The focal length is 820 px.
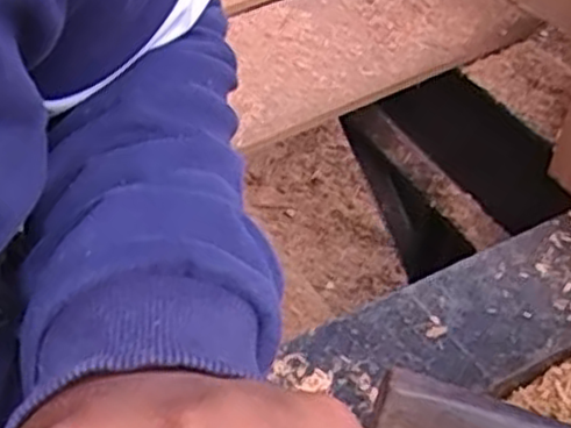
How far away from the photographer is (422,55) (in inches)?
32.49

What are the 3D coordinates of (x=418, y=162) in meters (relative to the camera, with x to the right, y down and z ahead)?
(0.167, -0.067, 1.045)

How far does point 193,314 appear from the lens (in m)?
0.24

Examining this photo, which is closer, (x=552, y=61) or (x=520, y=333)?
(x=520, y=333)

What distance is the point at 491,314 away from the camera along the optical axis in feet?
2.06

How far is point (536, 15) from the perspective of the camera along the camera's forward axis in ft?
2.92

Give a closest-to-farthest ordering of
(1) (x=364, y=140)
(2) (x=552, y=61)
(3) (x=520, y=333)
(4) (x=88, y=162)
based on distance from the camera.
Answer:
(4) (x=88, y=162) < (3) (x=520, y=333) < (2) (x=552, y=61) < (1) (x=364, y=140)

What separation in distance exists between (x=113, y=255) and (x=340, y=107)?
1.835ft

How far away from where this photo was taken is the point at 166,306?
9.45 inches

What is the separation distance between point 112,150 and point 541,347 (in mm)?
413

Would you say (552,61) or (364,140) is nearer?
(552,61)

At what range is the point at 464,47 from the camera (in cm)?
85.4

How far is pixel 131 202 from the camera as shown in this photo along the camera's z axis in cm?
26.2

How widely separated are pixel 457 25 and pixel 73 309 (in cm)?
72.4

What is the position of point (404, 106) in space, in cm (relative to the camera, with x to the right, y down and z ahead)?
(14.8, -13.6, 103.1)

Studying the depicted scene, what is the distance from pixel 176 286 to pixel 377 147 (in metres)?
0.84

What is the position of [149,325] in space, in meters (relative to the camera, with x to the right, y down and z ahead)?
(-0.039, 0.031, 0.234)

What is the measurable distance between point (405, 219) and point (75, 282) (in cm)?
93.9

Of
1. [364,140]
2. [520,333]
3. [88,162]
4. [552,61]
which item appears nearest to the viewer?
[88,162]

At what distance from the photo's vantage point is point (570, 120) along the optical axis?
2.307 feet

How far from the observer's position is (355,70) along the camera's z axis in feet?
2.67

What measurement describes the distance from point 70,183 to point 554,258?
1.575 feet
